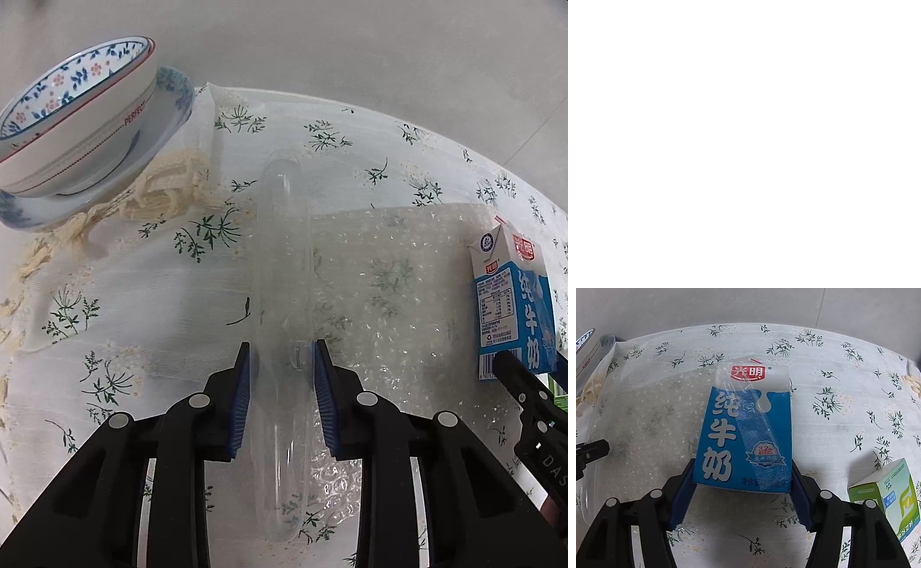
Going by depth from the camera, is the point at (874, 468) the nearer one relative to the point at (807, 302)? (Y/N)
Y.
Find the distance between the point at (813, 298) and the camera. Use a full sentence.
From the look of it, the point at (813, 298) is 18.5 centimetres from the camera.
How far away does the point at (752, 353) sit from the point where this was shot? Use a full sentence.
From the viewpoint of this photo, the point at (752, 353) is 20.9 centimetres away.
